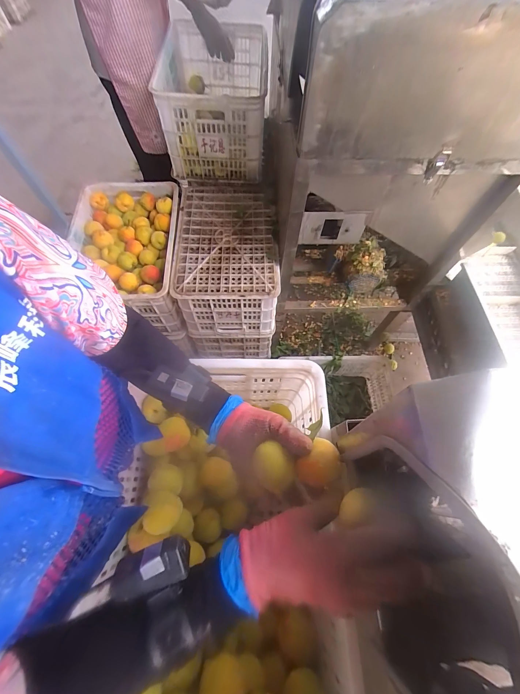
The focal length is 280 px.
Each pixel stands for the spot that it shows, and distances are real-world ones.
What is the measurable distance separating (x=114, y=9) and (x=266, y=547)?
1.33 m

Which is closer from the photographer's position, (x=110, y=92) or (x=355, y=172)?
(x=355, y=172)

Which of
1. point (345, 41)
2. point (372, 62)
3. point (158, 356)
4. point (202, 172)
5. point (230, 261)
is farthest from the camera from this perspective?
point (202, 172)

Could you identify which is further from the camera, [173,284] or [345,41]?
[173,284]

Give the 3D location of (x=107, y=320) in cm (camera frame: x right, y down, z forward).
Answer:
(-16.7, -2.9, 30.3)

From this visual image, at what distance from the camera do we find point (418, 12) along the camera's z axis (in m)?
0.46

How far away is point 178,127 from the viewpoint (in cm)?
87.8

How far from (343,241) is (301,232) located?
0.14 m

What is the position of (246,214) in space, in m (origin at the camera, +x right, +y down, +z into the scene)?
(-0.048, -0.476, 1.000)

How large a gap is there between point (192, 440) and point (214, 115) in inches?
37.17

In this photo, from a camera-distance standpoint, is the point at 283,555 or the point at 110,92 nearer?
the point at 283,555

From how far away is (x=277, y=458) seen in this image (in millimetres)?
327

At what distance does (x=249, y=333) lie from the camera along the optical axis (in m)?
1.08

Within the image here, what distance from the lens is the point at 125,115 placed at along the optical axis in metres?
0.99

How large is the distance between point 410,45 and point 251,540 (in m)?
0.83

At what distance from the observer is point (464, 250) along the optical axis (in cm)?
91.8

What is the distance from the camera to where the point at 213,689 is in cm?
37.1

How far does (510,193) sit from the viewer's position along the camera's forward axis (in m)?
0.75

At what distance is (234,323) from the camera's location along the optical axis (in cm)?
101.5

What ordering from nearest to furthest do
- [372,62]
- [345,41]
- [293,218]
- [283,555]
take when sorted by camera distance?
1. [283,555]
2. [345,41]
3. [372,62]
4. [293,218]

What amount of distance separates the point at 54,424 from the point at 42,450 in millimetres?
20

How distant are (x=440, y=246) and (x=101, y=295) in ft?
3.32

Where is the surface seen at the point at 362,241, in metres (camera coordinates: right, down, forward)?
(0.388, -0.399, 1.050)
